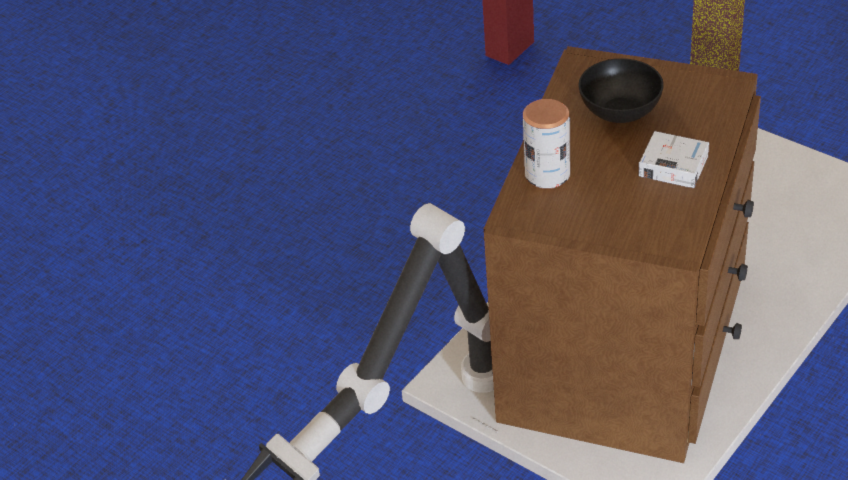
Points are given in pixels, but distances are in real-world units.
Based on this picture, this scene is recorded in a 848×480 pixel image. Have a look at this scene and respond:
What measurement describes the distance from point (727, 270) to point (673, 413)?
0.243 meters

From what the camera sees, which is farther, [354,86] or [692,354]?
[354,86]

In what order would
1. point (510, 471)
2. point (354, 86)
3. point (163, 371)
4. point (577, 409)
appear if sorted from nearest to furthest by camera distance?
point (577, 409), point (510, 471), point (163, 371), point (354, 86)

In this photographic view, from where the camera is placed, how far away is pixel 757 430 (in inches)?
134.20

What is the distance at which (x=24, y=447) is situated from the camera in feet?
11.559

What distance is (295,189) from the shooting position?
13.398 ft

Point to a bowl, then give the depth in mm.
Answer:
(620,89), 2456 mm

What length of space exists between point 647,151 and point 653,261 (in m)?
0.204

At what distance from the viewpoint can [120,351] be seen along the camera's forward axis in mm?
3714

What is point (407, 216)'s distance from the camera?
3.979 metres

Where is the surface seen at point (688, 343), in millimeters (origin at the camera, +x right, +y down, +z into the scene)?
(380, 149, 2274)

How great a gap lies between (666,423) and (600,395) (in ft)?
0.356

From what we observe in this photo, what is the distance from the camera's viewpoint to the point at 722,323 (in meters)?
2.529

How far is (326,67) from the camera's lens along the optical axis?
14.593ft

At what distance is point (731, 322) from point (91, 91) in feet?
7.754

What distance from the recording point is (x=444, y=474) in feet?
11.103

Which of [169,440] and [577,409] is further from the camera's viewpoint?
[169,440]

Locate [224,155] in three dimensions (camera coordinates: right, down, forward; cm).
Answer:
(-53.0, -22.5, 420.3)
